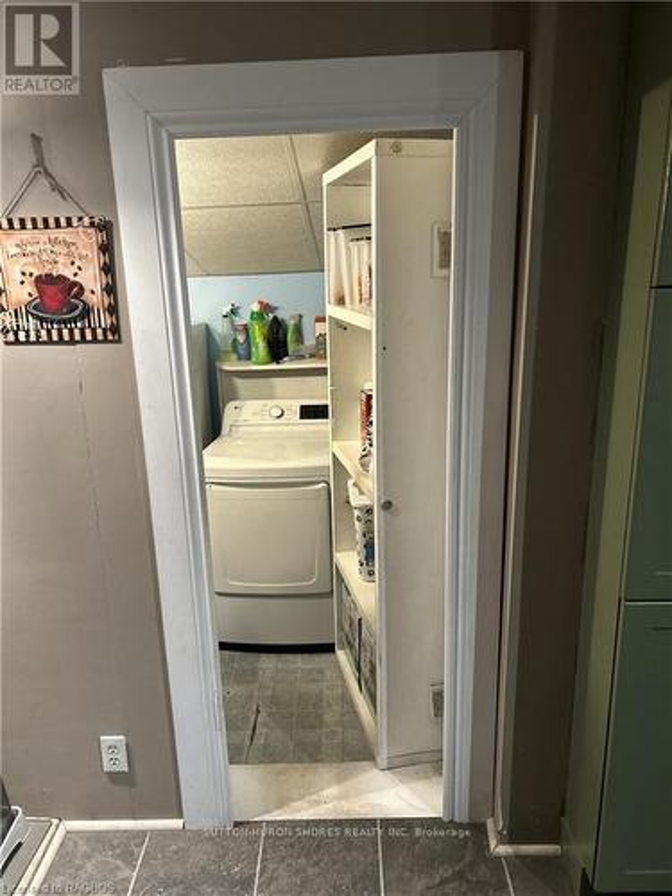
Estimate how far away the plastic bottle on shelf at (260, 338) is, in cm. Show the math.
Edges: (257, 311), (260, 365)
Real size ~ 26.0 cm
Size in the image = sqrt((260 - 257)**2 + (365 - 311)**2) = 54 px
Focal length ~ 590 px
Distance from the camera = focal length * real size / size in the image = 590 * 26.0 / 54 = 284.1 cm
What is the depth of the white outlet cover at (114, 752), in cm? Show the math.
Edges: (114, 735), (114, 774)
Real size ~ 10.7 cm
Size in the image = 774 - 735 = 39 px
Distance from the camera = focal length * real size / size in the image = 590 * 10.7 / 39 = 161.9 cm
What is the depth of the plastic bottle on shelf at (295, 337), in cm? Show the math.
Edges: (295, 314), (295, 353)
Real size ~ 19.8 cm
Size in the image = 353 - 314 = 39 px
Distance from the camera = focal length * real size / size in the image = 590 * 19.8 / 39 = 299.5 cm
